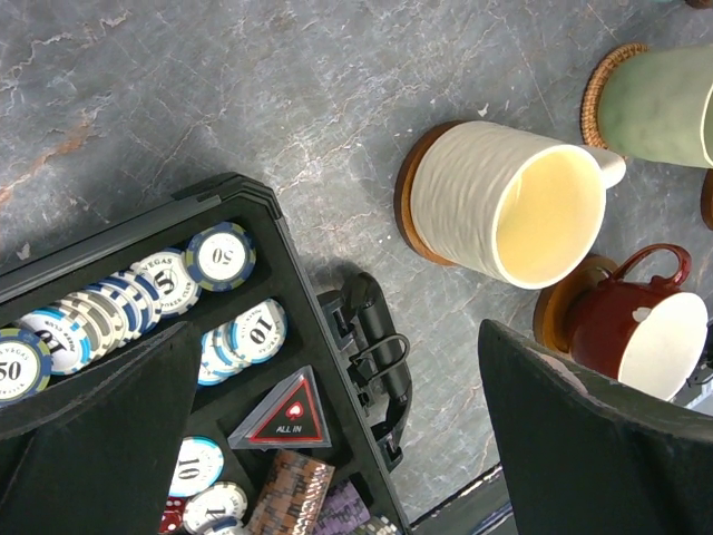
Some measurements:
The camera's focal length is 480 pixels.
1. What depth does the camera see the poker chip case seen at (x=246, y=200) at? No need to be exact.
25 cm.
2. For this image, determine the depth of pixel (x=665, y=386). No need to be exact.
43 cm.
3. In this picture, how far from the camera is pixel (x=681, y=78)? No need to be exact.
34 cm.
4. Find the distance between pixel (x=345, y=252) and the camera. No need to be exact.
35 cm.
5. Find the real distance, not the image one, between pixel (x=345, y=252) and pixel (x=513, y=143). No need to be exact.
13 cm.
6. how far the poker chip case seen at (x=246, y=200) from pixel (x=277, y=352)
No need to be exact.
10 cm.
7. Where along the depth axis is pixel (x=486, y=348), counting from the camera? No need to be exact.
14 cm.
